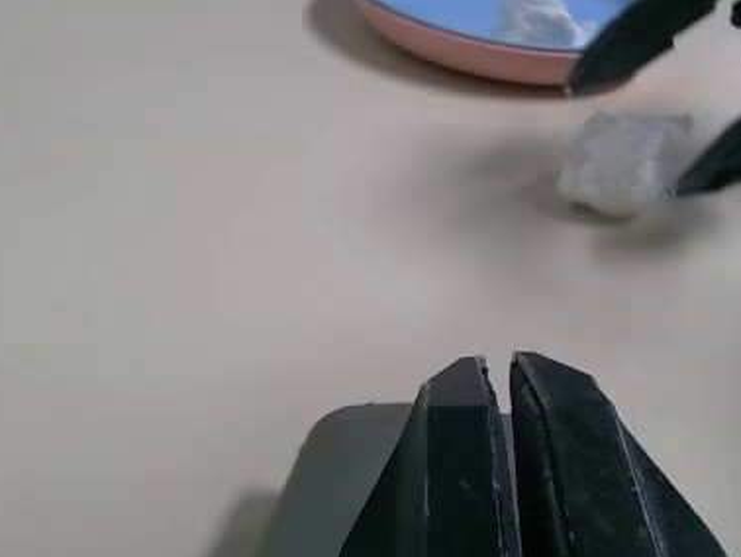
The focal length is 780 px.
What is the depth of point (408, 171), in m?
0.32
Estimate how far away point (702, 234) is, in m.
0.31
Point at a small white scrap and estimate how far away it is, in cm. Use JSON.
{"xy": [620, 163], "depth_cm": 30.3}
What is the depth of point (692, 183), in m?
0.27
